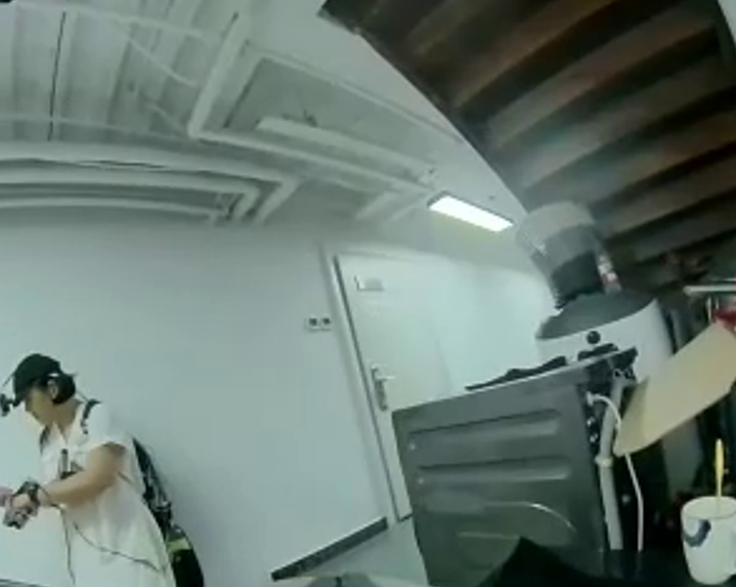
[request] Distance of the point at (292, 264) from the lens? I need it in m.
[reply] 2.66 m
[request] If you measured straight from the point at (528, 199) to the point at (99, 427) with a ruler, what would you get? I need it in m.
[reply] 2.34 m
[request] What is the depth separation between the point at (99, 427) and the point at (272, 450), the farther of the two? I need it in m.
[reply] 0.93 m
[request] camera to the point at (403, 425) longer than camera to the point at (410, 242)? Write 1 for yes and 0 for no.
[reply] 0
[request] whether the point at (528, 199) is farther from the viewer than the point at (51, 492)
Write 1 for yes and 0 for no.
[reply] 1
